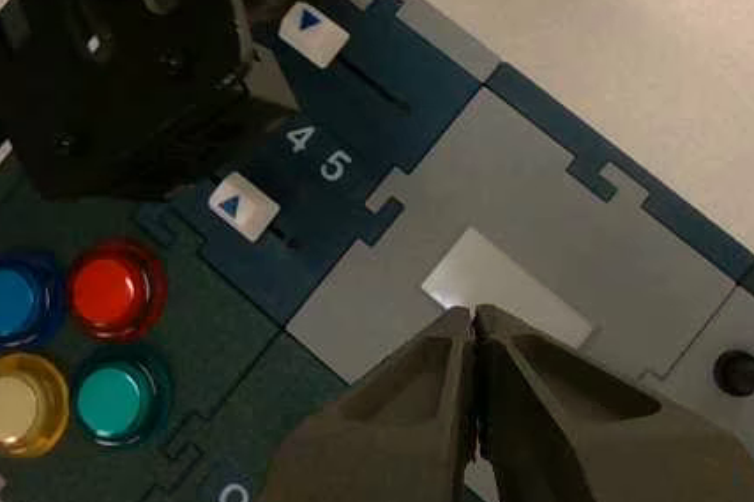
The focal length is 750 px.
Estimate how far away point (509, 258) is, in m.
0.232
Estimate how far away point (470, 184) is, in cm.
23.5
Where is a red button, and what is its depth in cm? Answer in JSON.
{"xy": [115, 283], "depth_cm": 23.2}
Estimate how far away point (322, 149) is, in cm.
23.9
